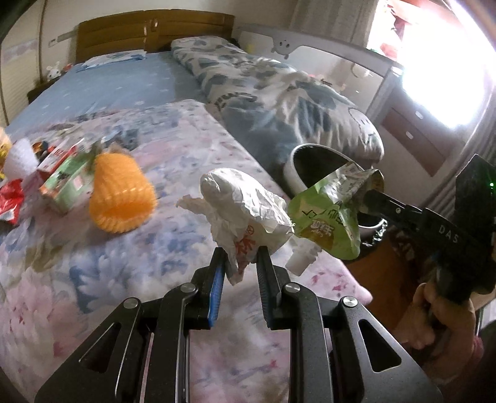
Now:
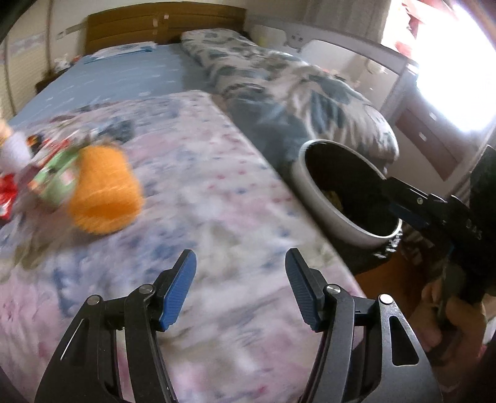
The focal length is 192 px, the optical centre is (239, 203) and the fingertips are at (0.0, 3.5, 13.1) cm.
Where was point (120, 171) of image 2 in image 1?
[134, 175]
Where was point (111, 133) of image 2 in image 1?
[119, 141]
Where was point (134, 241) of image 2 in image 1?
[149, 237]
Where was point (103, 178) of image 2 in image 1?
[122, 181]
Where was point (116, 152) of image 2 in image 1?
[128, 159]
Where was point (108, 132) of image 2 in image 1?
[116, 140]
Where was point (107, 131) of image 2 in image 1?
[115, 140]
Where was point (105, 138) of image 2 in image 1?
[114, 146]
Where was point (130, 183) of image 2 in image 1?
[144, 186]
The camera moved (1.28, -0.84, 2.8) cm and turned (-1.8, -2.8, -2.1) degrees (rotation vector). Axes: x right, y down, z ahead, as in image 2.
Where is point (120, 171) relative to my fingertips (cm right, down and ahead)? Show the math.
In image 1: (134, 175)
Lens distortion: too large to triangulate
Depth by eye ≈ 14.0 cm
Right of the camera ≈ -10.2 cm
Down from the camera ≈ -2.8 cm
From the fingertips = (right, down, depth) - fingertips = (-10.2, -2.8, 14.0) - (0.0, 3.5, 13.1) = (-10.2, -6.3, 0.9) cm
Between the fingers? no
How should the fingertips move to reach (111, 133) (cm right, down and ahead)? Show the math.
In image 1: (119, 141)
Lens distortion: too large to triangulate
Depth by eye ≈ 19.1 cm
Right of the camera ≈ -16.1 cm
Down from the camera ≈ -8.9 cm
From the fingertips = (right, down, depth) - fingertips = (-16.1, -8.9, 19.1) - (0.0, 3.5, 13.1) = (-16.1, -12.4, 6.0) cm
Between the fingers? no
